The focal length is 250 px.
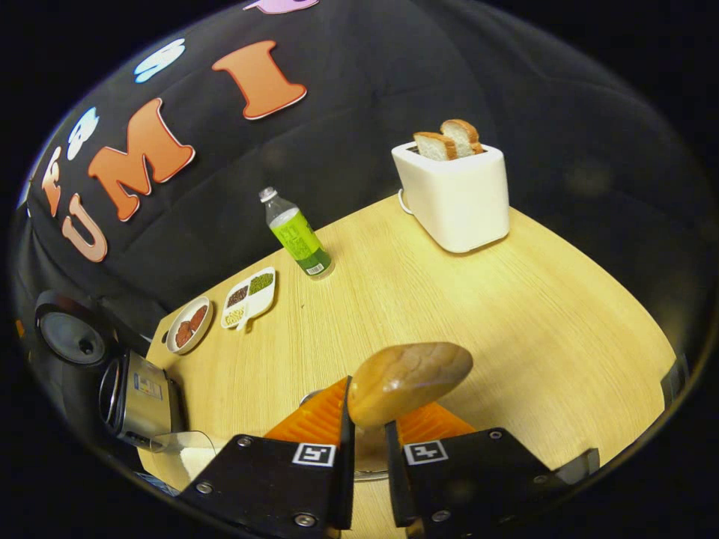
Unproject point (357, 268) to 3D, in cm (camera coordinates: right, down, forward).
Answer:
(-0.3, -0.2, 43.6)

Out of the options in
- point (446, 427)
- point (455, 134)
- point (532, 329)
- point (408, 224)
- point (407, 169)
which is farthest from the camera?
point (408, 224)

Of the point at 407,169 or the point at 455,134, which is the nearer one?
the point at 455,134

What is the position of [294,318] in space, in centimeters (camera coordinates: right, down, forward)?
(-11.3, 9.7, 40.2)

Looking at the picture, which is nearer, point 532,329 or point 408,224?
point 532,329

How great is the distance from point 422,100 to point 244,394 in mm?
842

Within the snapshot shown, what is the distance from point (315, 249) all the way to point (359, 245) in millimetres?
106

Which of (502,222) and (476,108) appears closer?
(502,222)

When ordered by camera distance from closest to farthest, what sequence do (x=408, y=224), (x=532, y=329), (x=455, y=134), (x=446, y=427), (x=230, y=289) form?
(x=446, y=427), (x=532, y=329), (x=455, y=134), (x=408, y=224), (x=230, y=289)

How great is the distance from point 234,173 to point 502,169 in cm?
59.0

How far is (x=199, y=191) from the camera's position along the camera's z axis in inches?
20.14

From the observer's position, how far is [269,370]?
33.0 cm

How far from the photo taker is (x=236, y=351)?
39.8 cm

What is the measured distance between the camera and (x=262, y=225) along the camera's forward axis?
62.8 cm

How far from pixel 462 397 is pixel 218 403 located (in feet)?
1.287

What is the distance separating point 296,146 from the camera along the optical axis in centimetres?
51.3

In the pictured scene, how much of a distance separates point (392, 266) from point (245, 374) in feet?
1.092

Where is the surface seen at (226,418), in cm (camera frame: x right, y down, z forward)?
(-22.0, 27.7, 27.5)

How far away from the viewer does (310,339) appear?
348 millimetres

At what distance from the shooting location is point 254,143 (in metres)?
0.479

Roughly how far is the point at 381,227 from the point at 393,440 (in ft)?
1.550

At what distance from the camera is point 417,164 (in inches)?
11.26

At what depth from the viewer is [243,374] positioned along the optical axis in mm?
343
